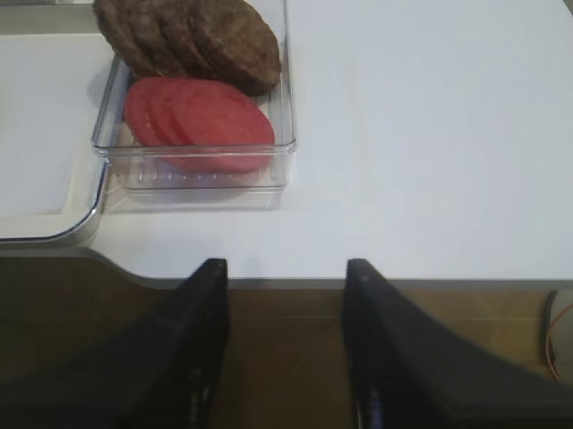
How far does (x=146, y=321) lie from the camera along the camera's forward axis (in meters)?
0.083

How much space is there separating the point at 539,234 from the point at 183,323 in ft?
1.011

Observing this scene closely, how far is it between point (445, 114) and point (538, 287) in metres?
0.161

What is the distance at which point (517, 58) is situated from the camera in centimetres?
43.2

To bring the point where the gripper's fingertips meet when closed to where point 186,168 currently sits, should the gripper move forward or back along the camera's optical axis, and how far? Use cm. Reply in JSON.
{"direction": "forward", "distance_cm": 18.5}

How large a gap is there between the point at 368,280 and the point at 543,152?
327 millimetres

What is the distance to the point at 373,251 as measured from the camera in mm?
303

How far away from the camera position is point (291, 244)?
30.3cm

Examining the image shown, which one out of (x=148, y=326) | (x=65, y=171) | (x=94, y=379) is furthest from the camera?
(x=65, y=171)

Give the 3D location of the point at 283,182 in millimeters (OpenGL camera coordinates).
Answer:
(-4, 14, -329)

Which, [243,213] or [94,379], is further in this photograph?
[243,213]

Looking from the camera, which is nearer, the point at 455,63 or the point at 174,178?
the point at 174,178

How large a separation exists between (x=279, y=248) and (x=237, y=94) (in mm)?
133

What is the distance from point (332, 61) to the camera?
16.49 inches

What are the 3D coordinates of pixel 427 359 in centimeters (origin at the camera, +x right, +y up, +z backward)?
(2.2, -2.5, -6.9)

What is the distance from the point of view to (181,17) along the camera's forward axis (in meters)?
0.340

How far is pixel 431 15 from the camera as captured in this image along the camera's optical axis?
0.468 meters

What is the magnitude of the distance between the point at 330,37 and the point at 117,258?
0.967 ft

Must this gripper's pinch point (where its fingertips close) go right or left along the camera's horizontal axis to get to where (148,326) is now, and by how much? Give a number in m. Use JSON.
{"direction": "left", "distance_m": 0.026}

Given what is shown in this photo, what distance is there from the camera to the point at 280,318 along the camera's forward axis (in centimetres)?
86.4

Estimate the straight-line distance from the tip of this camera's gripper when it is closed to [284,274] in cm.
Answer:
17.1

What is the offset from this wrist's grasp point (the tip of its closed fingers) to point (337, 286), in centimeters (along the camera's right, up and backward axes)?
(3.3, -2.5, -17.8)

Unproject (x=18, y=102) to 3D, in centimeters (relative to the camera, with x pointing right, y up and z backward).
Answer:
(-22.6, 8.3, -36.8)

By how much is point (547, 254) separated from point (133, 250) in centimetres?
28.5

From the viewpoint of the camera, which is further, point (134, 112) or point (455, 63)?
point (455, 63)

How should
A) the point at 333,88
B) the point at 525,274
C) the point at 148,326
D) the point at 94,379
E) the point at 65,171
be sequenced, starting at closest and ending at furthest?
the point at 94,379
the point at 148,326
the point at 525,274
the point at 65,171
the point at 333,88

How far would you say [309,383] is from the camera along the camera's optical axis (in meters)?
0.962
